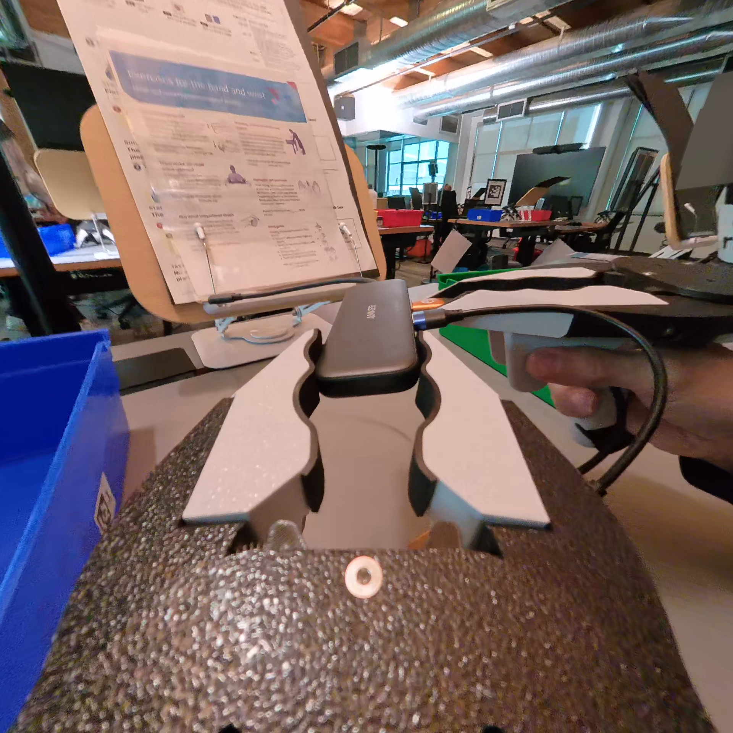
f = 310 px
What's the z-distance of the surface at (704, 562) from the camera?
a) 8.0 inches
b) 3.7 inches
a
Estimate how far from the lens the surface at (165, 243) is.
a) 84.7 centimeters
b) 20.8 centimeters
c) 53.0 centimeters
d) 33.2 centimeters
d
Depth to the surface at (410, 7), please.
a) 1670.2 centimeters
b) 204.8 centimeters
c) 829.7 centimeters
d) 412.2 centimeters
d
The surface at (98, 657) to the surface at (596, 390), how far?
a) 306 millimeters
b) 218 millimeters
b
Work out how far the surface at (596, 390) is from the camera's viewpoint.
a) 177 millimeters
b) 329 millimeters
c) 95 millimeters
a
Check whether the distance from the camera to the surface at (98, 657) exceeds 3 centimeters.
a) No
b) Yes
b
